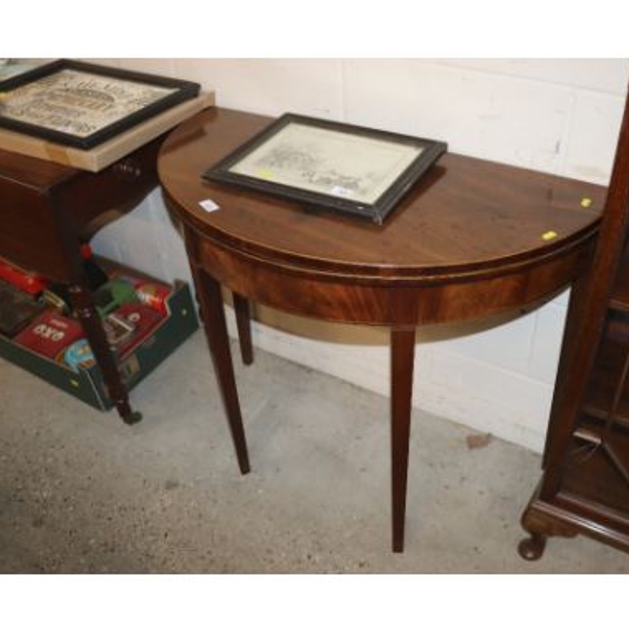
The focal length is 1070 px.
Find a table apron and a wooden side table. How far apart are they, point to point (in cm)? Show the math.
Table apron: pixel (384, 293), depth: about 209.9 cm
Wooden side table: pixel (374, 265), depth: about 205.4 cm
Offset in the image plane: about 5.7 cm
Depth offset = 209.9 - 205.4 = 4.5 cm
Distance = sqrt(offset in the image plane^2 + depth offset^2) = sqrt(5.7^2 + 4.5^2) = 7.3 cm
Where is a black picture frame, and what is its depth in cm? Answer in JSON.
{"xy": [321, 197], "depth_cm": 220.2}
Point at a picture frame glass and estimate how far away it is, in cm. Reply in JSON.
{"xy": [328, 163], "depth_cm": 232.8}
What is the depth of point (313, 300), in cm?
214.6
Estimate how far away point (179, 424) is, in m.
3.056
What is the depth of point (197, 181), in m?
2.316
